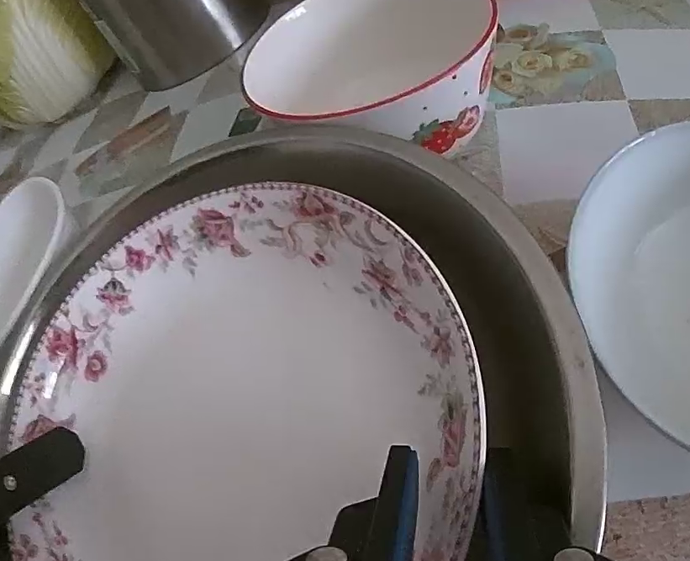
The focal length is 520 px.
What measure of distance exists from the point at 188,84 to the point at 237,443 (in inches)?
11.64

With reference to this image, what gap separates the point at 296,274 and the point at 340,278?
19 mm

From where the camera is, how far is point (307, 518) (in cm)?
14.7

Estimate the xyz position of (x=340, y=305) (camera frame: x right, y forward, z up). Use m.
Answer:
(-0.001, 0.170, -0.008)

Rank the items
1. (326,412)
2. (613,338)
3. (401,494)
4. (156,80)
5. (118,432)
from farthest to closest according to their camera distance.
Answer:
1. (156,80)
2. (118,432)
3. (326,412)
4. (613,338)
5. (401,494)

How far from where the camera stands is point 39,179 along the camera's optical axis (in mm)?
253

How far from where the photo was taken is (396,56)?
0.255m

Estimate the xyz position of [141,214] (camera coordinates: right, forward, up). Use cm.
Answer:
(-8.6, 20.4, 2.8)

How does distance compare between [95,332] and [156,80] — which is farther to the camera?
[156,80]

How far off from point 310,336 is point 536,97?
0.164 m

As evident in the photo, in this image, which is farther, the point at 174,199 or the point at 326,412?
the point at 174,199

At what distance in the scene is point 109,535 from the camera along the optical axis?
0.541 ft

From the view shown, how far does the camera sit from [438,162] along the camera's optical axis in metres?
0.155

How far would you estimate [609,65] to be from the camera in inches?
9.04

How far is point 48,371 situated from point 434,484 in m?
0.159

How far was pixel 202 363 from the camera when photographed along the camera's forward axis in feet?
0.611

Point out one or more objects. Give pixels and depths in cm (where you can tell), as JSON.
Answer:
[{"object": "floral-rimmed plate", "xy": [249, 371], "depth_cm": 17.7}, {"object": "red-rimmed strawberry bowl", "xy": [374, 61], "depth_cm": 26.2}, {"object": "cabbage", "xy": [6, 18]}, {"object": "large steel pan", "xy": [535, 305], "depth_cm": 12.1}]

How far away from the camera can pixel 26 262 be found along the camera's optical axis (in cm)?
28.7
